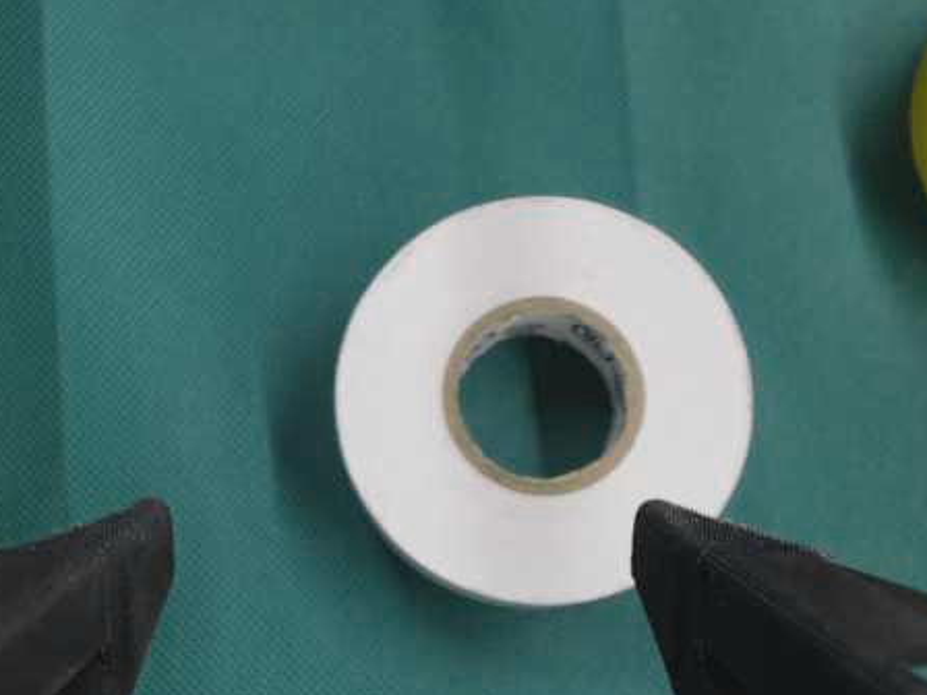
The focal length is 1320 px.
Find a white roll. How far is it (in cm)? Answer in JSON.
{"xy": [582, 274], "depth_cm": 24.1}
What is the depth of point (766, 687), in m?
0.12
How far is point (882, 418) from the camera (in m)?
0.26
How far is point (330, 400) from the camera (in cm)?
25.5
